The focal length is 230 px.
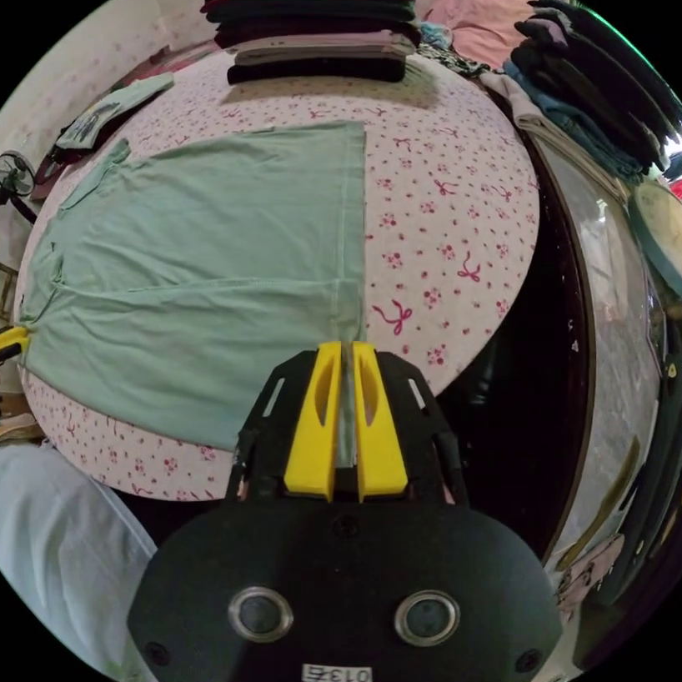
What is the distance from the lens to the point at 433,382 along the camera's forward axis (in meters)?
0.199

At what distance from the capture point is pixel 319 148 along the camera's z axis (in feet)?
0.792

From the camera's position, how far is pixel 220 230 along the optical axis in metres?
0.220

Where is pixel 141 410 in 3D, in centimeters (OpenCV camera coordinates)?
(-21.4, 7.3, 18.8)

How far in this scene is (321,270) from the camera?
0.213 metres

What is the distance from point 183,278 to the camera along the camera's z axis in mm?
211

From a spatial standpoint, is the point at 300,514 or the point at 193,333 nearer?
the point at 300,514

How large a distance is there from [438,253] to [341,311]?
4.74 inches

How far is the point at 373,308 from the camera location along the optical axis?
0.209 metres

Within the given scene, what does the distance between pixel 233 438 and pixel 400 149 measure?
39.3cm

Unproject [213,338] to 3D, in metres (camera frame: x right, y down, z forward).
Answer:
(-0.121, -0.003, 0.201)

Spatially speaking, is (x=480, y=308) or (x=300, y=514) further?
(x=480, y=308)

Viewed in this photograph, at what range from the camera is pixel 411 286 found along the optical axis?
21.3cm

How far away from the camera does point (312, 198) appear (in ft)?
0.744

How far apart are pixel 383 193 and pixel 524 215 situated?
20.3 centimetres

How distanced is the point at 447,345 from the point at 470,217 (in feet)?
0.531

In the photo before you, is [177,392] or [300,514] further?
[177,392]

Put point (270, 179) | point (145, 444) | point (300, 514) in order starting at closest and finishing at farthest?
point (300, 514) < point (145, 444) < point (270, 179)

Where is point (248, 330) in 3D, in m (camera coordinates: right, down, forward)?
(-0.084, -0.010, 0.203)

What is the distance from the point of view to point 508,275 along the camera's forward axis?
0.713 ft

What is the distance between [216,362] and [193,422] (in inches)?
2.50

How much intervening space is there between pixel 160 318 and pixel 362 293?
21.2 cm

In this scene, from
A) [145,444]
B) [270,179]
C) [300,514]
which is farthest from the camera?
[270,179]
